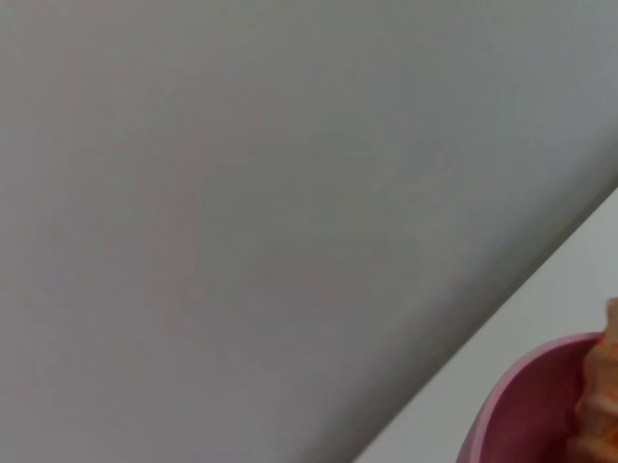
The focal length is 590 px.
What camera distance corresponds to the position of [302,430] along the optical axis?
38.6 centimetres

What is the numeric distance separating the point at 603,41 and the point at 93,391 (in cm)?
36.4

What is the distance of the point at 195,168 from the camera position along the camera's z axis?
269mm

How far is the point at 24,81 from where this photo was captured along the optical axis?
0.220m

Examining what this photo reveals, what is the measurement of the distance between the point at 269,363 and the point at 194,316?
65 mm

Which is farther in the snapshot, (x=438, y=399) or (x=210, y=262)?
(x=438, y=399)

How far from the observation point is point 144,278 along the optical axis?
27.9 cm

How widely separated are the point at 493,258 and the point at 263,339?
0.181m

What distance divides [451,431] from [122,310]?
0.213m

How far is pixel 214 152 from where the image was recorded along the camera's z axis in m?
0.271

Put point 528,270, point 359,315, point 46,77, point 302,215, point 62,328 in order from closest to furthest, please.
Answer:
point 46,77
point 62,328
point 302,215
point 359,315
point 528,270

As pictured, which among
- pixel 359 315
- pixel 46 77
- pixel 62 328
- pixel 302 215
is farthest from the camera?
pixel 359 315

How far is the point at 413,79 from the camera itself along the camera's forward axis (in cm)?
31.1

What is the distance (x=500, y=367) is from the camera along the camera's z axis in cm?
37.2

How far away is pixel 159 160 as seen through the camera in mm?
259

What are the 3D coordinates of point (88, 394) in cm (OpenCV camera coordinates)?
(-10.5, 7.8, 29.0)

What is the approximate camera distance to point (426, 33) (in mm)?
303

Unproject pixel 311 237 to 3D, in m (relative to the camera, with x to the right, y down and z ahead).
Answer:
(0.005, 0.002, 0.322)

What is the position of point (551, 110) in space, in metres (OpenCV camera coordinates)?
(0.159, -0.079, 0.378)

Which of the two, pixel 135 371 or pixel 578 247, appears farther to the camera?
pixel 578 247

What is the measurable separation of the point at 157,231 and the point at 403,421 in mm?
211

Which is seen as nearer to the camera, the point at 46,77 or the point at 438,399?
the point at 46,77

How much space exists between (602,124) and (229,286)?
0.287 m
